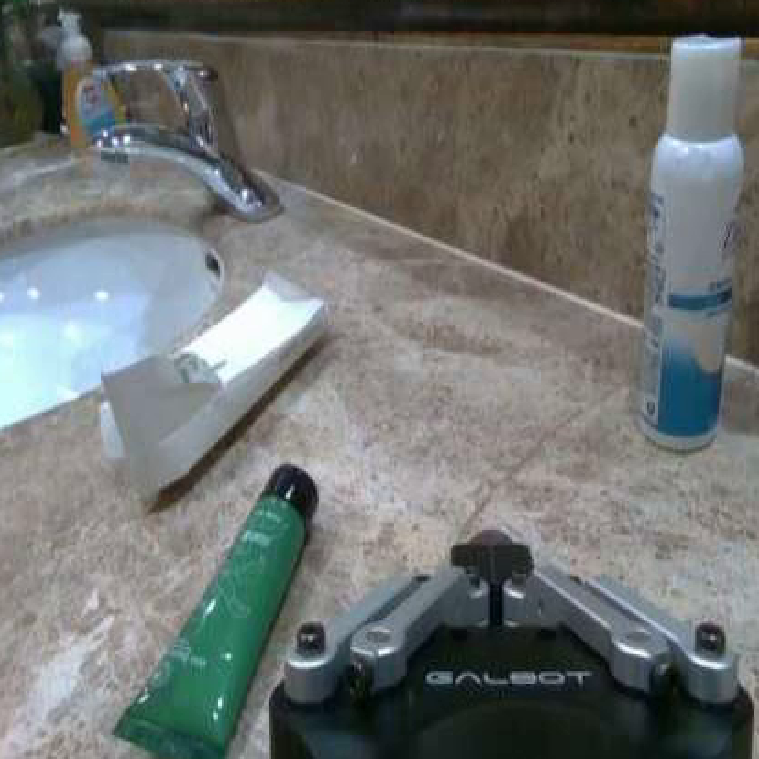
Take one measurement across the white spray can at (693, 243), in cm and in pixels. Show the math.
Actual size ≈ 3.5 cm
Edges: (648, 240), (734, 246)
Apparent size = √((734 − 648)² + (246 − 240)²) = 86 px
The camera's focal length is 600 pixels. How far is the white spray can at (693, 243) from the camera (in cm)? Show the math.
Distance = focal length × actual size / apparent size = 600 × 3.5 / 86 = 24.4 cm
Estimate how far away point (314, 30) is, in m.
0.591
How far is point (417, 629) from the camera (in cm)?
15.1
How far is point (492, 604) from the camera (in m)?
0.183
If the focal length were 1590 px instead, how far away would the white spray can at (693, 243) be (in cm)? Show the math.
Distance = focal length × actual size / apparent size = 1590 × 3.5 / 86 = 64.7 cm
